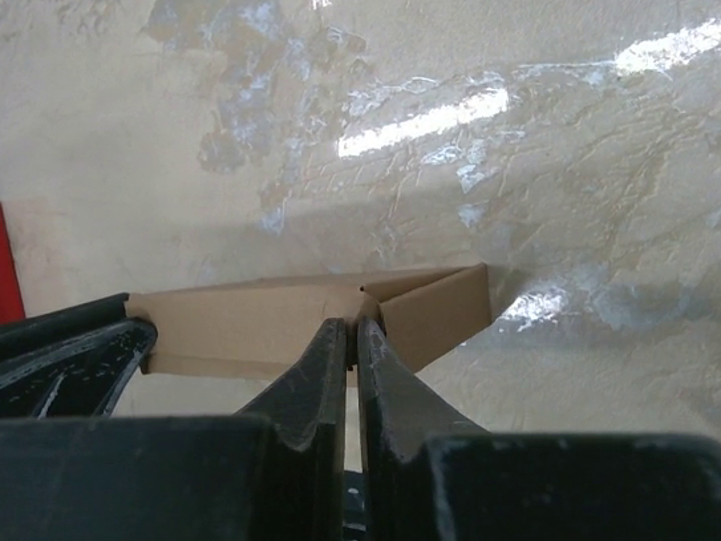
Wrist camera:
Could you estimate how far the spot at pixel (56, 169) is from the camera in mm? 395 millimeters
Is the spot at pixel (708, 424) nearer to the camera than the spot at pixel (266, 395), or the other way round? the spot at pixel (266, 395)
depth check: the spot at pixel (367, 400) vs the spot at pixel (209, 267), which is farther the spot at pixel (209, 267)
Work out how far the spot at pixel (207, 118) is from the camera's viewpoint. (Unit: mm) 290 millimeters
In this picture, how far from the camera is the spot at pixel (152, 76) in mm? 311 millimeters
